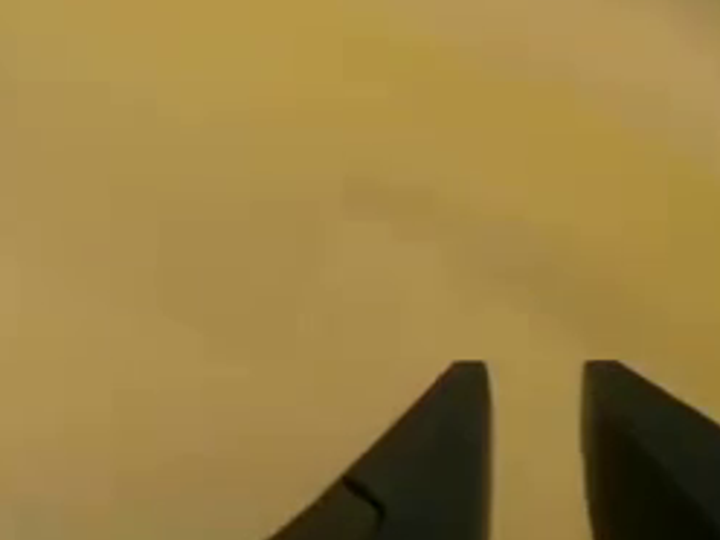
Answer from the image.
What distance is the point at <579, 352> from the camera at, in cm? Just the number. 16
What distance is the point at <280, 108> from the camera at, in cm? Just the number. 17
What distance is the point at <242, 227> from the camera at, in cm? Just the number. 16
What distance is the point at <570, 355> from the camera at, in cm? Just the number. 16
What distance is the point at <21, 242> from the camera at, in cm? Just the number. 15
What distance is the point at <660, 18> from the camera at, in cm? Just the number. 20
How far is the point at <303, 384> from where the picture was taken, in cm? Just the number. 15
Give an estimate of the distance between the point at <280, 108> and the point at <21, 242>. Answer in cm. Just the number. 5
